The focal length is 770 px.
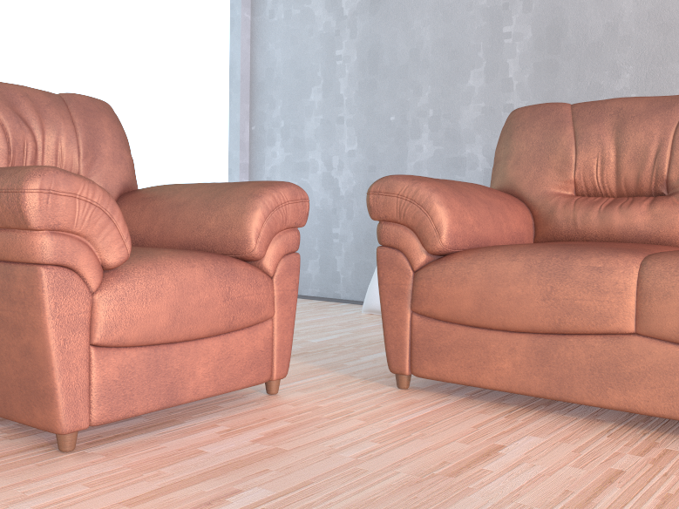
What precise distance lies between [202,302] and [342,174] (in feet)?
8.99

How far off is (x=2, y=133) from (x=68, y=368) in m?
0.88

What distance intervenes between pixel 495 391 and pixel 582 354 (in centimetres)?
42

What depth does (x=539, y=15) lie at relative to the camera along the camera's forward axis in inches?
151

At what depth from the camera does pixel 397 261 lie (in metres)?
2.33

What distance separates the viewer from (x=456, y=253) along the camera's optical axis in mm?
2262

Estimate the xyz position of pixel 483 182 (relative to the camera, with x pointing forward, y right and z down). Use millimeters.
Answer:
(4052, 748, -374)

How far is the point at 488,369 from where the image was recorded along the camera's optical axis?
217cm

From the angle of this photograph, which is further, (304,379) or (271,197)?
(304,379)

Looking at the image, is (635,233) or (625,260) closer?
(625,260)

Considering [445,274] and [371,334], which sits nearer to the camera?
[445,274]

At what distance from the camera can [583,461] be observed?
5.62 ft

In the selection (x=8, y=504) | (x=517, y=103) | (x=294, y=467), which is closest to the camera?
(x=8, y=504)

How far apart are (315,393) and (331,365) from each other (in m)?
0.42

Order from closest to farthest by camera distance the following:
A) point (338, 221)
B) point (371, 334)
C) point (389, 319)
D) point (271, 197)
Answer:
point (271, 197) → point (389, 319) → point (371, 334) → point (338, 221)

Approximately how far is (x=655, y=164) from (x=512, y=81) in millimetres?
1502

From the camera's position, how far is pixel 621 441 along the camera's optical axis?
1873mm

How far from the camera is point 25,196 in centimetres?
154

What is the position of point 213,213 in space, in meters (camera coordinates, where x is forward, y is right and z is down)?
(2.19, -0.36, -0.12)

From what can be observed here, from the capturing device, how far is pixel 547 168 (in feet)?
9.09

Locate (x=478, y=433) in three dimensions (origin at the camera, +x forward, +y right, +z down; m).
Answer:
(1.91, 0.34, 0.44)

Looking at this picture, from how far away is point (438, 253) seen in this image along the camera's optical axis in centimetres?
226

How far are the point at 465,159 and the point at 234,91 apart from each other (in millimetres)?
1672
